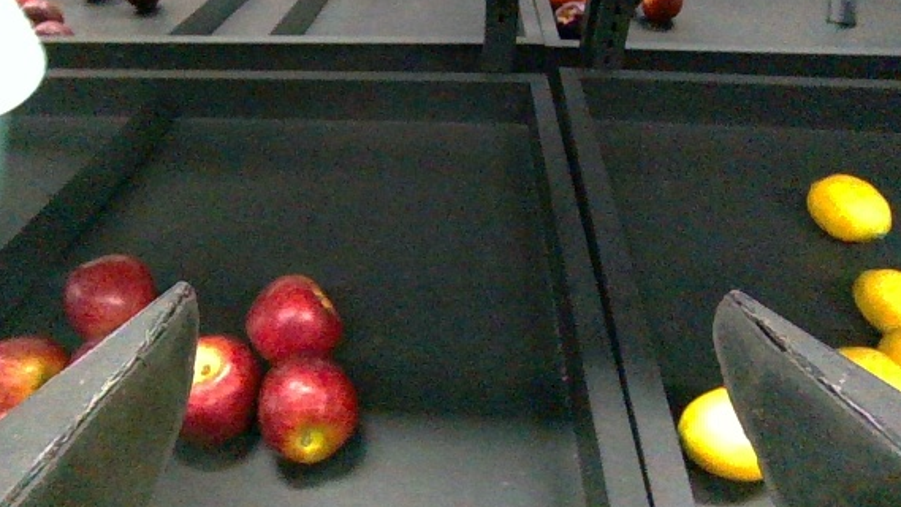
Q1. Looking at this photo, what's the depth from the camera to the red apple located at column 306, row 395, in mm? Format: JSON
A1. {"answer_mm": 481}

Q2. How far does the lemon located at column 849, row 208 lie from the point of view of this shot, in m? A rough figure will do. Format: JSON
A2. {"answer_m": 0.66}

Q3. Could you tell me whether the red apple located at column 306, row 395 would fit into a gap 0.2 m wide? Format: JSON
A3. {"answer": true}

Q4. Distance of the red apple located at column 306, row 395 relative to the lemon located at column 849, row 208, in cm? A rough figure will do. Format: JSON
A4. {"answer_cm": 59}

